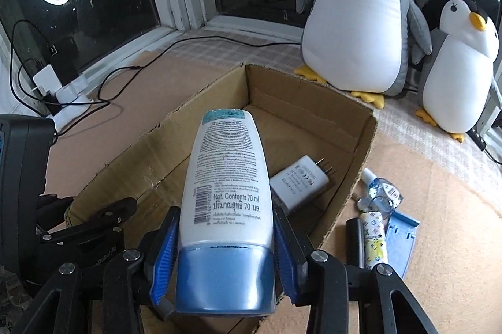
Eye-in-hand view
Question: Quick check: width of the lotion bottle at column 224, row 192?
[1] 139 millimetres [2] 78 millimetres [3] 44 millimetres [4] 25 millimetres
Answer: 3

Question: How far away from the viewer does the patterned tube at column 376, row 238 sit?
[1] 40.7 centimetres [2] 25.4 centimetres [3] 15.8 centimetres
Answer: 3

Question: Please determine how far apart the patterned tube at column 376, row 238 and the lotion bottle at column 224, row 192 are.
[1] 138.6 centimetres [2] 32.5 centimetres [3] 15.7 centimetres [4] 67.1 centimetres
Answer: 3

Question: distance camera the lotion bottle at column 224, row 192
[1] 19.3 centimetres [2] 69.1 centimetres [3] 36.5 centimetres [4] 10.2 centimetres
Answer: 4

